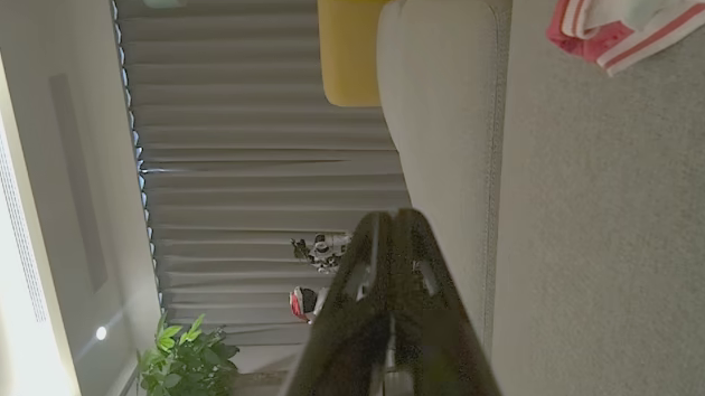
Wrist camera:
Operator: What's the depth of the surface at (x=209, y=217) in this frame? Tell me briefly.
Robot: Roughly 4.26 metres from the viewpoint.
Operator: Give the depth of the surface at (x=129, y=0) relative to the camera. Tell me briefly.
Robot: Around 3.79 metres.
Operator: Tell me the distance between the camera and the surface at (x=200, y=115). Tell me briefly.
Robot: 4.02 metres from the camera.
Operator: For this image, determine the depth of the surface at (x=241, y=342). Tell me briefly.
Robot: Roughly 4.58 metres.
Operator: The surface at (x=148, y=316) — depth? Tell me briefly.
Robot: It's 4.48 metres away.
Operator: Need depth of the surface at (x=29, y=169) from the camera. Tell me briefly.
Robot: I'd say 3.37 metres.
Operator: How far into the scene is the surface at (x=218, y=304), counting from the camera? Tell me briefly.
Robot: Looks like 4.50 metres.
